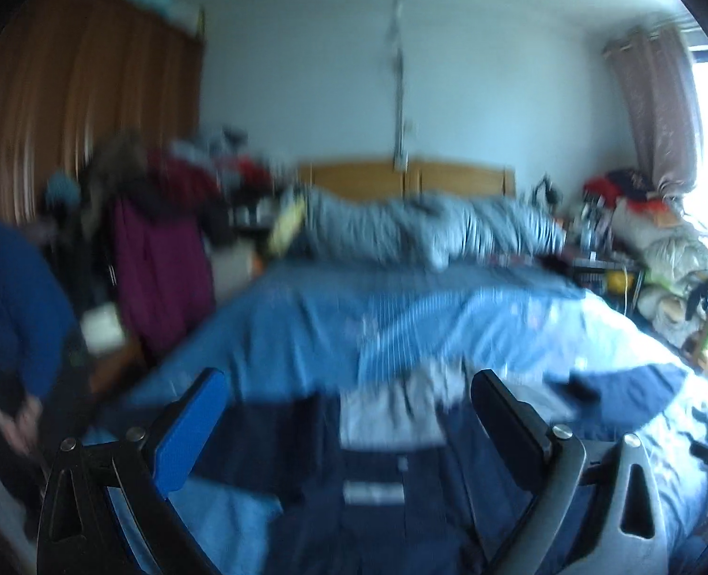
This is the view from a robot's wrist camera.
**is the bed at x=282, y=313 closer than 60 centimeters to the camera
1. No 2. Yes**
1

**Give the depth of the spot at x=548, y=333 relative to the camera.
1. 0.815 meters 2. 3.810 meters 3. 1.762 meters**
1

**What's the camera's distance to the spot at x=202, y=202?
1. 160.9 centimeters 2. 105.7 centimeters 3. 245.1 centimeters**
2

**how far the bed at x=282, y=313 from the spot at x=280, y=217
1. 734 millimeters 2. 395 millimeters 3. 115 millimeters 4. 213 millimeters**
1

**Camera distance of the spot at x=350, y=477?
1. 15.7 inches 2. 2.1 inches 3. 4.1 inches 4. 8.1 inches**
1

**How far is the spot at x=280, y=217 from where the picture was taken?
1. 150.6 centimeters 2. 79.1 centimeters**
1

